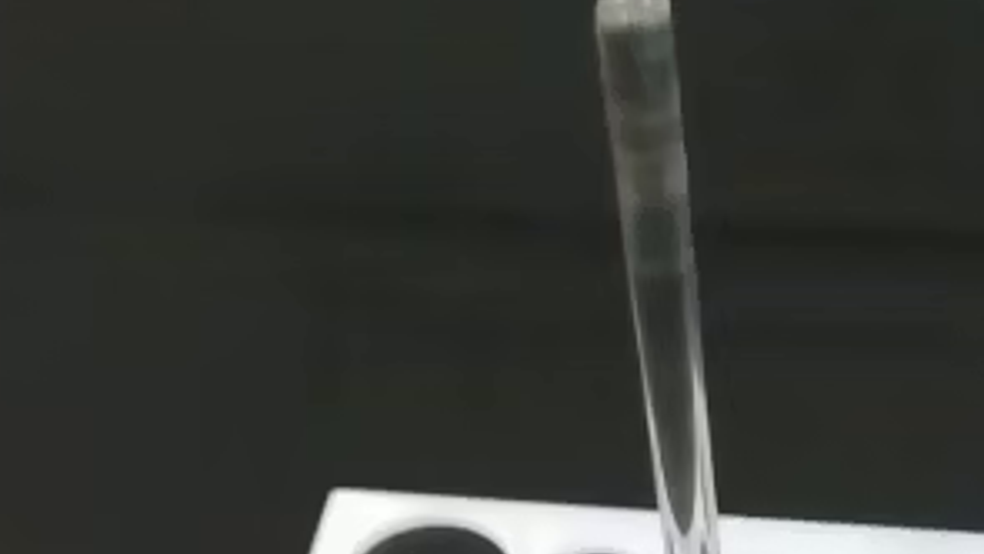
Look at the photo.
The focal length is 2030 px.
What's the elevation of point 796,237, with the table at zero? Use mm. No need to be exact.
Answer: 0
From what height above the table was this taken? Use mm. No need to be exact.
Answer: 370
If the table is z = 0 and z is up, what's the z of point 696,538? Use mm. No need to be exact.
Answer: 157
